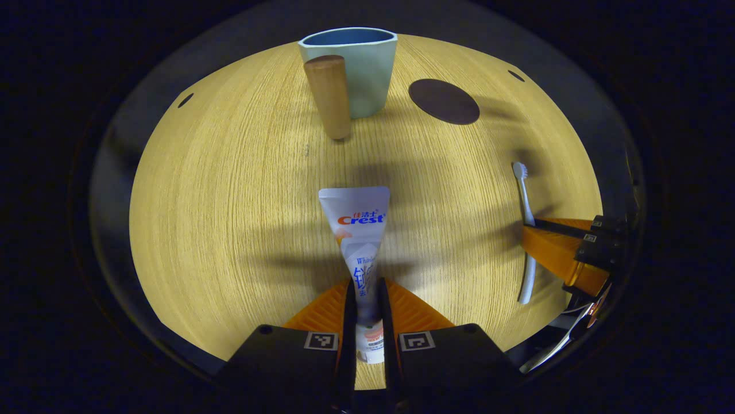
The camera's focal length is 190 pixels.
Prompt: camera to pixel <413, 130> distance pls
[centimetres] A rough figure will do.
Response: It's 17 centimetres away.

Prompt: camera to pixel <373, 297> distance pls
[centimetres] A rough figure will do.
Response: The camera is 11 centimetres from pixel <373, 297>.

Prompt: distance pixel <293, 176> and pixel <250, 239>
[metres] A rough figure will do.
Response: My estimate is 0.08 metres.

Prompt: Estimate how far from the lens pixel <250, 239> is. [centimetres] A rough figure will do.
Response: 15 centimetres, roughly.

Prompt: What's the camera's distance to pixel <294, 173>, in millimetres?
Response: Maybe 160 millimetres.

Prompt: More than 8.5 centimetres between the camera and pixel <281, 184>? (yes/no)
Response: yes

